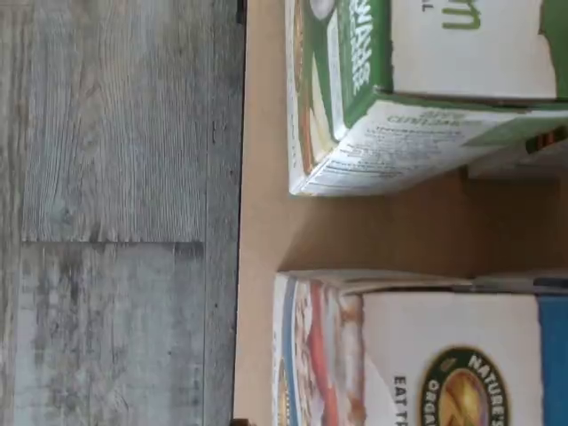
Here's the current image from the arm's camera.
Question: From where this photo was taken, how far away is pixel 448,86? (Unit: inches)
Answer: 5.1 inches

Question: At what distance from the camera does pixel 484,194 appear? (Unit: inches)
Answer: 13.2 inches

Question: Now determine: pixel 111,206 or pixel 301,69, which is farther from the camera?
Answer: Pixel 111,206

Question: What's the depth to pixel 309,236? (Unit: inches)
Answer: 12.8 inches

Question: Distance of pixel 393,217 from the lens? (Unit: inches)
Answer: 13.0 inches

